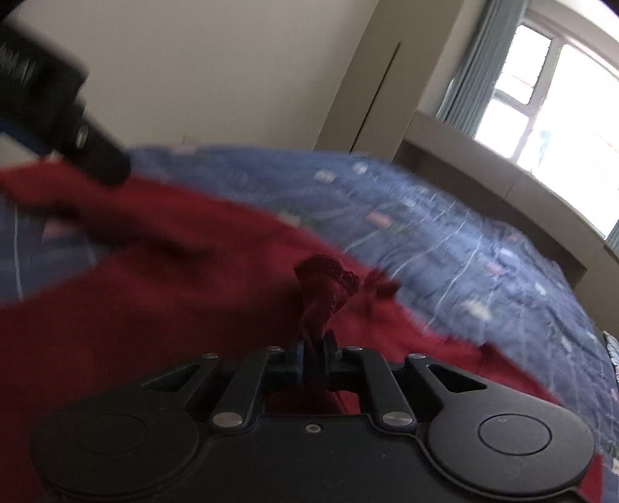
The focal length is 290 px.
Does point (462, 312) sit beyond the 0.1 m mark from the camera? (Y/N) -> Y
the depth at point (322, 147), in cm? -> It's about 184.9 cm away.
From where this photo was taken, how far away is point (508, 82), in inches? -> Looks like 58.3 in.
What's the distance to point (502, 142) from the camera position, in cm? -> About 163.7 cm.
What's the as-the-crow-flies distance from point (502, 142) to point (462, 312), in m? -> Somewhere around 2.020 m.
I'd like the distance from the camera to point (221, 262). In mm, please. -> About 202 mm from the camera.
